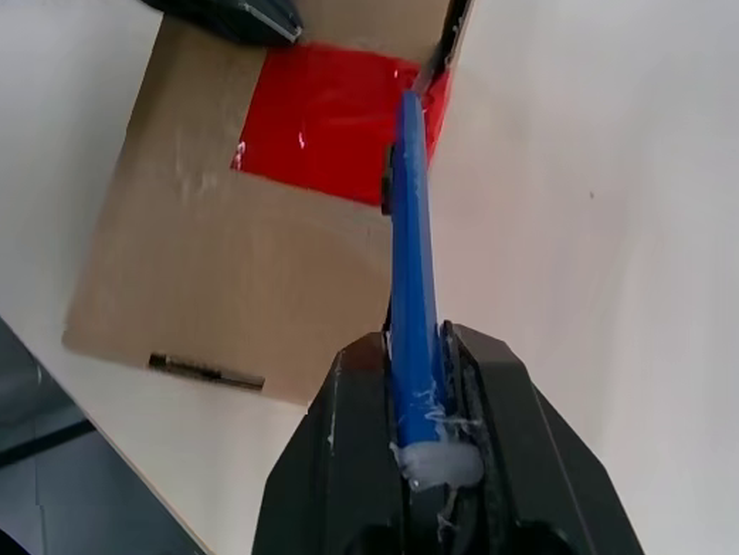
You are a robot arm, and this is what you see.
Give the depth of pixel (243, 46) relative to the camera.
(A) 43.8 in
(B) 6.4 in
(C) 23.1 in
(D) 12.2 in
(B) 6.4 in
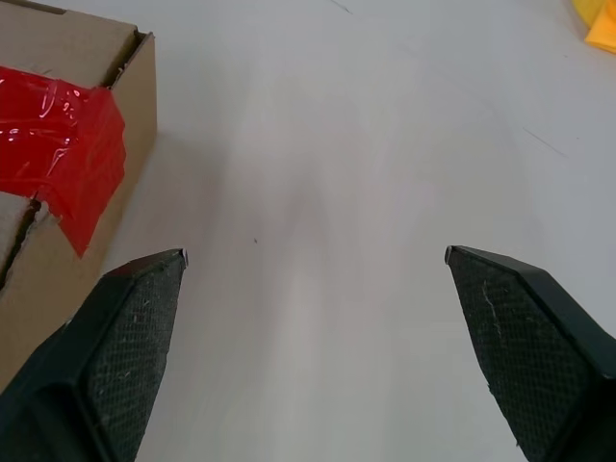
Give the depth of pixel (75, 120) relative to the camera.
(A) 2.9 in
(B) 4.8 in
(B) 4.8 in
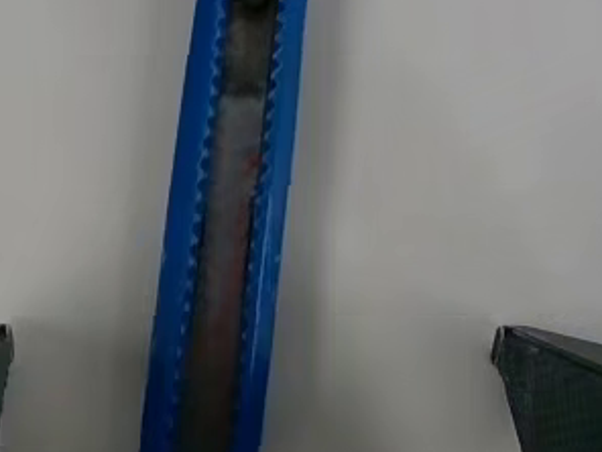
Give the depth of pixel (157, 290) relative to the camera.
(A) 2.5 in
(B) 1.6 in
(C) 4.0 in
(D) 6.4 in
(C) 4.0 in
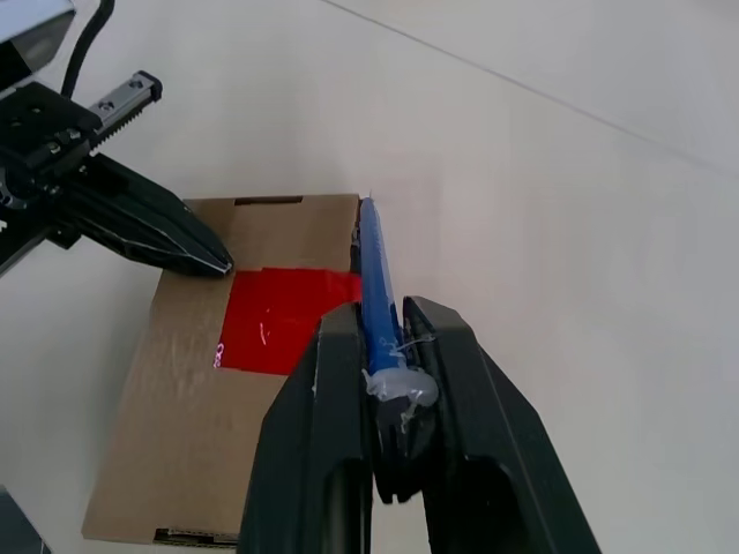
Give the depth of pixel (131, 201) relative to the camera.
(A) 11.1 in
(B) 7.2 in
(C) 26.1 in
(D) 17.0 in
(B) 7.2 in
